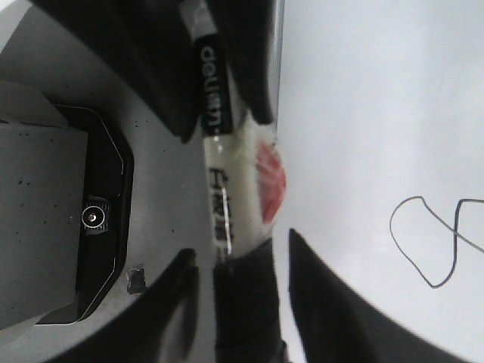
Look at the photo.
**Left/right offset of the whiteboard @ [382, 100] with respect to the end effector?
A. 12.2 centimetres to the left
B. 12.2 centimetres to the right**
B.

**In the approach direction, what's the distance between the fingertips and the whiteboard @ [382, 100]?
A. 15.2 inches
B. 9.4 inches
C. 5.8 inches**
B.

